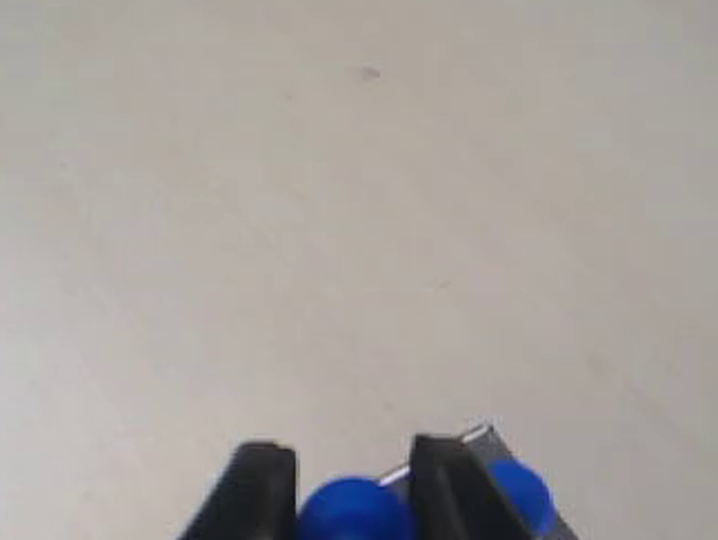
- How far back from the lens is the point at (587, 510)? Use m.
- 0.294m.
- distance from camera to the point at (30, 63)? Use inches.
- 14.7in.
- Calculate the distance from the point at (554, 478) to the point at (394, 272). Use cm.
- 8.0cm.
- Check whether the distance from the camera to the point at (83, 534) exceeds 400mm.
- No.
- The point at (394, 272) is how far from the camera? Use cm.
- 33.8cm.
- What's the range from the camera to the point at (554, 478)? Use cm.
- 29.9cm.
